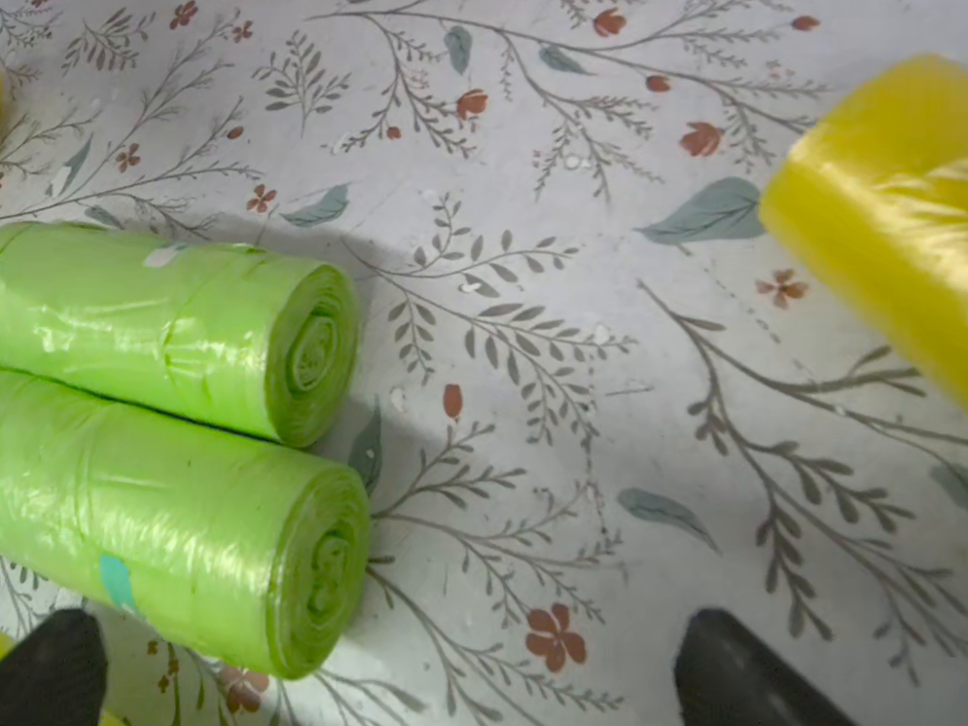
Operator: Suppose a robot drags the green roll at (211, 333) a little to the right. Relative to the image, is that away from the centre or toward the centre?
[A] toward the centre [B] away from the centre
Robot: A
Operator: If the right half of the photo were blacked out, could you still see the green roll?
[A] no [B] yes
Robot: B
